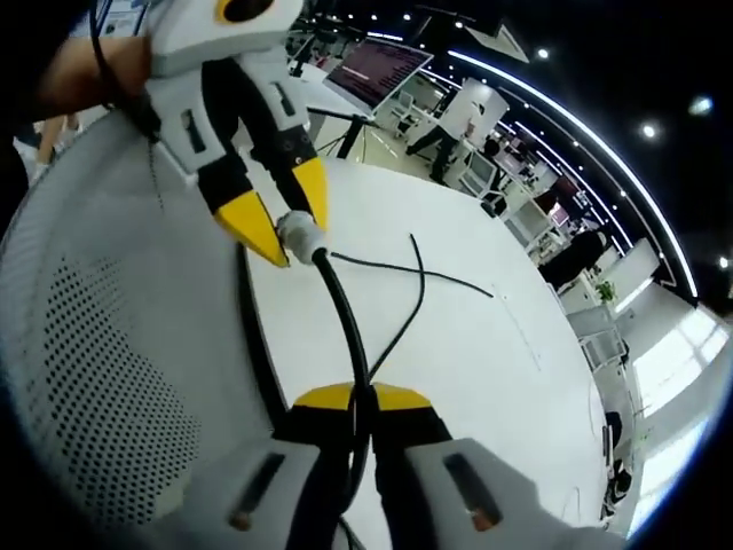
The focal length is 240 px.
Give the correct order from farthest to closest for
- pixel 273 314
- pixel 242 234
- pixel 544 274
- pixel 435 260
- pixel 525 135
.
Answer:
pixel 525 135 → pixel 544 274 → pixel 435 260 → pixel 273 314 → pixel 242 234

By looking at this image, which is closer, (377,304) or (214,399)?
(214,399)

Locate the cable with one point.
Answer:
[340, 308]

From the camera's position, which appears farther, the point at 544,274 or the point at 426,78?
the point at 426,78

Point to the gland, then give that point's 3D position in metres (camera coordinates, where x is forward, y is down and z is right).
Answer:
(301,236), at (0.119, -0.020, -0.032)

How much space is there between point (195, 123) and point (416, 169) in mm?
3988

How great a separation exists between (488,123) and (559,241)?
12.289 feet

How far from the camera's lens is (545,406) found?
40.4cm

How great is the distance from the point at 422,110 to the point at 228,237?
5.02 meters

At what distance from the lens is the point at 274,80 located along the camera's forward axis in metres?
0.10

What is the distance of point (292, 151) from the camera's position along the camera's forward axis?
11.6cm

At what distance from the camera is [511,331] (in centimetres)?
50.9

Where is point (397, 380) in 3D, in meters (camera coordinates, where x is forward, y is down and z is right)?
(0.301, 0.139, 0.043)

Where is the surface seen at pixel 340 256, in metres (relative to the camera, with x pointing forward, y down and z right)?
(0.390, -0.034, -0.040)

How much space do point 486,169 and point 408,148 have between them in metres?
1.87

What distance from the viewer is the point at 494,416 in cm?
32.7

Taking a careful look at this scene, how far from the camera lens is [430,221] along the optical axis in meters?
0.63

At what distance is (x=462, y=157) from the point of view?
10.717 feet

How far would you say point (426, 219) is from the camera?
632mm
